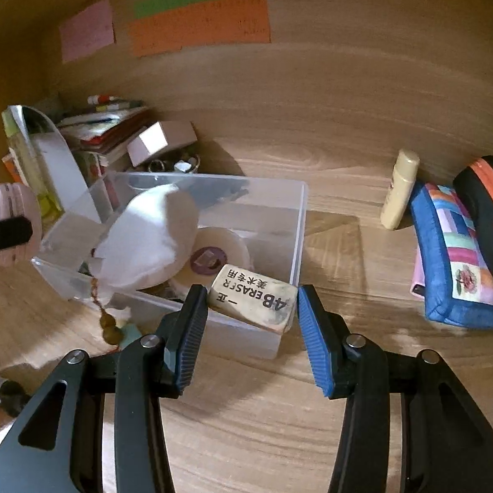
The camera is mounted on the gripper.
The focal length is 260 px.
Guess the length of the worn white eraser at pixel (244, 295). Reply in plain English.
Answer: Judging from the image, the worn white eraser at pixel (244, 295) is about 4.0 cm long.
What depth would a depth sensor at the camera report for the tape roll at pixel (216, 247)? Reply in plain English.
Answer: In camera coordinates, the tape roll at pixel (216, 247) has a depth of 20.0 cm.
hey which is further back, the cream bottle at pixel (405, 167) or the worn white eraser at pixel (244, 295)
Reply in plain English.
Answer: Comparing the cream bottle at pixel (405, 167) with the worn white eraser at pixel (244, 295), the object at greater depth is the cream bottle.
